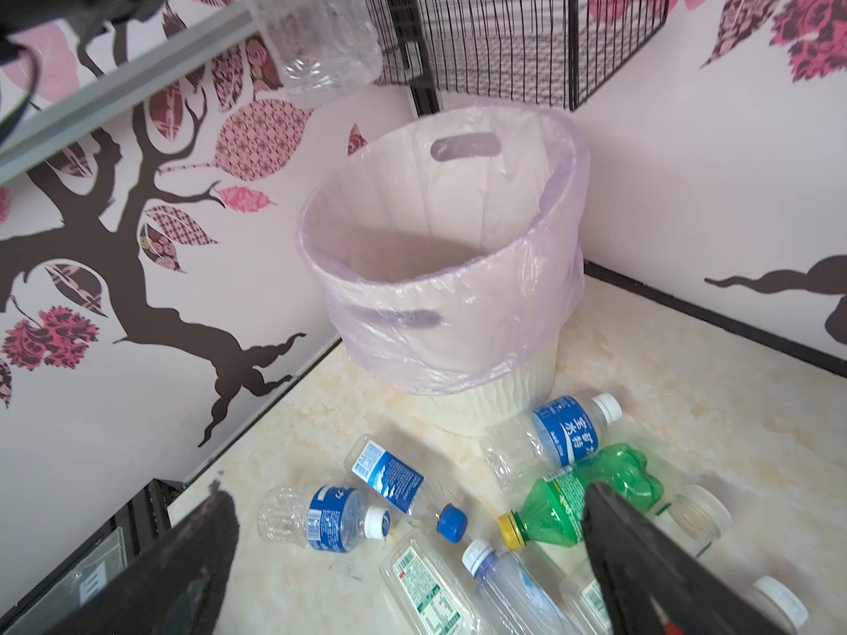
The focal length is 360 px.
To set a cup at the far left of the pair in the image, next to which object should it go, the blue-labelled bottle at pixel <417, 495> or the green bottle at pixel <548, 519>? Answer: The blue-labelled bottle
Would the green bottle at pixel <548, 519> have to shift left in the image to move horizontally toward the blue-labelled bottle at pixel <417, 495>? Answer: Yes
